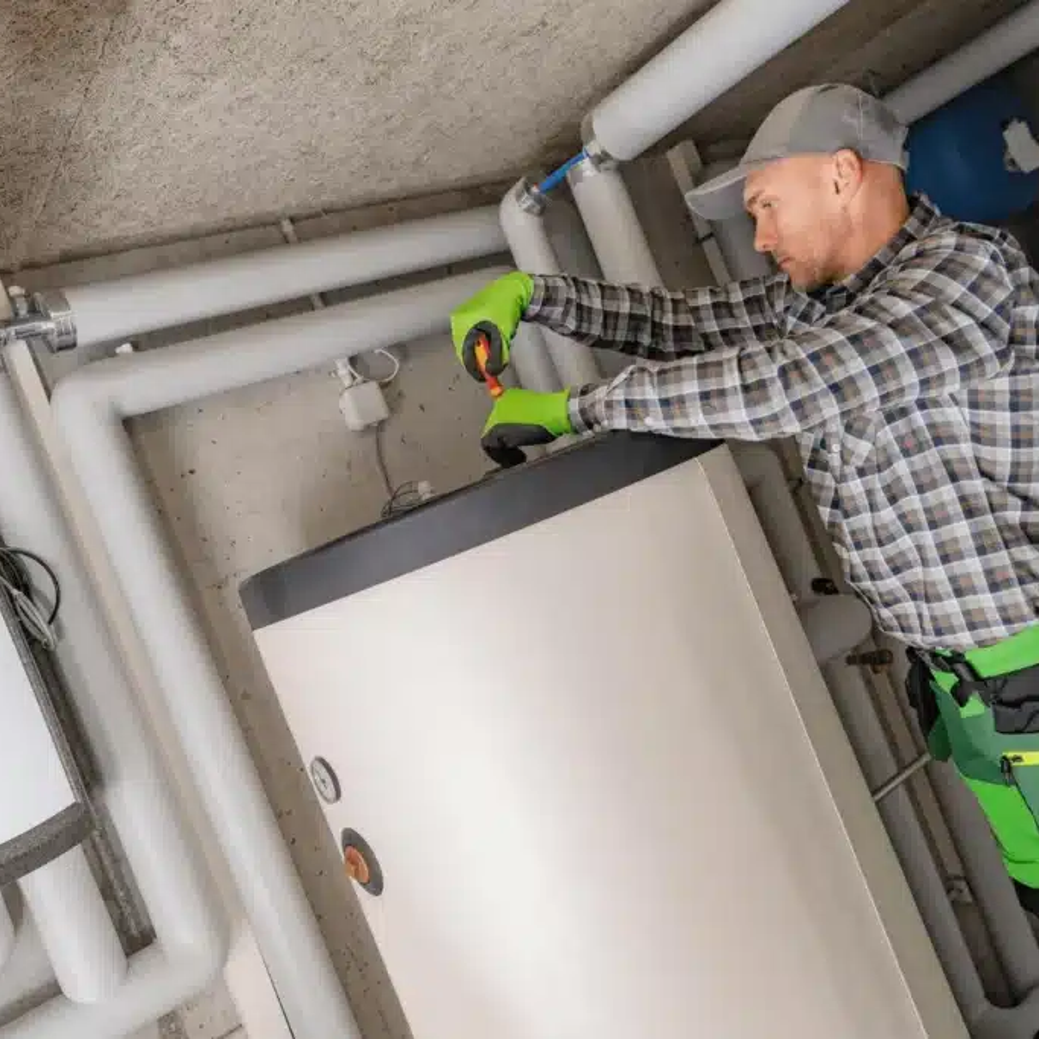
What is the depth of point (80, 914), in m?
1.257
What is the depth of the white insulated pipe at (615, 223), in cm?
169.6
